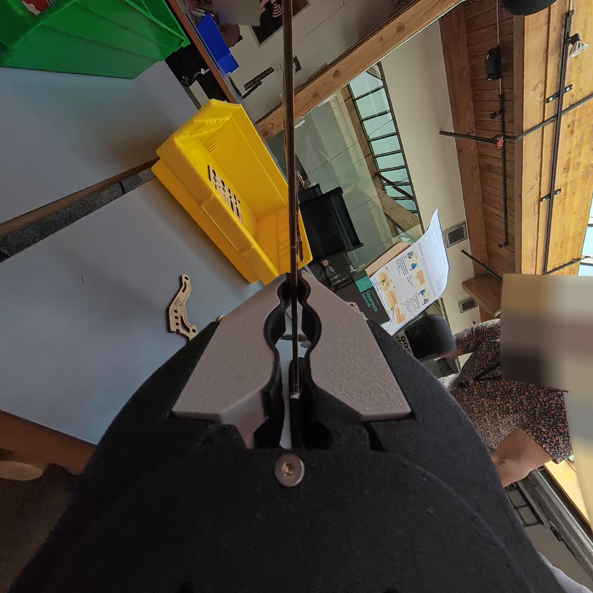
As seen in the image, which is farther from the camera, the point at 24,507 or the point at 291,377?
the point at 291,377

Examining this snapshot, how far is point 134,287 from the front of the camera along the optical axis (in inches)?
7.38

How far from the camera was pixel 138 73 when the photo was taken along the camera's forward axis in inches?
14.35

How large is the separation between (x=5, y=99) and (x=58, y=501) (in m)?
0.26

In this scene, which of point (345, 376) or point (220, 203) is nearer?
point (345, 376)

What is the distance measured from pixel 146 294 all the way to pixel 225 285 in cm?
12.3

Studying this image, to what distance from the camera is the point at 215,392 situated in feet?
0.23

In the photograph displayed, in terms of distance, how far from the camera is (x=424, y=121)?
368.5 centimetres

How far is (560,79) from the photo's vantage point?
2.43m

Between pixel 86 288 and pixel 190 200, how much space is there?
0.18 m

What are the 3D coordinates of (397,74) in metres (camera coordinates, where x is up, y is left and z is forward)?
(2.978, -1.360, 3.334)

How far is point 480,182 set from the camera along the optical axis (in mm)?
4266

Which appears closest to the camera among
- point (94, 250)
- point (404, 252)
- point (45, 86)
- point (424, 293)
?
point (94, 250)

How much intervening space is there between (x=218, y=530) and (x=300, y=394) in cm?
27.8

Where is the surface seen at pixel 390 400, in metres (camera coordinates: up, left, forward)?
(-0.028, -0.025, 0.067)

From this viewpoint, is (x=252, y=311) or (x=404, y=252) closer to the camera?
(x=252, y=311)

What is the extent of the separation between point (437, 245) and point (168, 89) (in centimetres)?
90.8

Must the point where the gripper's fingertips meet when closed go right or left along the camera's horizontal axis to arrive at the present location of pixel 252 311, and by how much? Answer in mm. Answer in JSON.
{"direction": "left", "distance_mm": 17}

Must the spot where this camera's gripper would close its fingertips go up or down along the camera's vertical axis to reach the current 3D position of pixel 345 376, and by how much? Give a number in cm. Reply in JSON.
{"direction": "down", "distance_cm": 3.8}

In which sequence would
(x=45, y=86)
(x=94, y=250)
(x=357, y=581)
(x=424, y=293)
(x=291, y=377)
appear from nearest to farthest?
(x=357, y=581) → (x=94, y=250) → (x=45, y=86) → (x=291, y=377) → (x=424, y=293)

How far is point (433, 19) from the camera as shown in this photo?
2.12m

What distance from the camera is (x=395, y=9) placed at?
3.28m

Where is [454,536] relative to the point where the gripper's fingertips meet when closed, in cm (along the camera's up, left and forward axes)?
(-5.5, -2.7, -11.1)

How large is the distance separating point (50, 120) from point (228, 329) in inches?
10.15

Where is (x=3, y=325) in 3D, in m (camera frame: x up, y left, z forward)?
(-0.013, 0.134, 0.114)

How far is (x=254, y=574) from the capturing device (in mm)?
38

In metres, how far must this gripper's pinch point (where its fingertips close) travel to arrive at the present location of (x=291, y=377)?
0.24
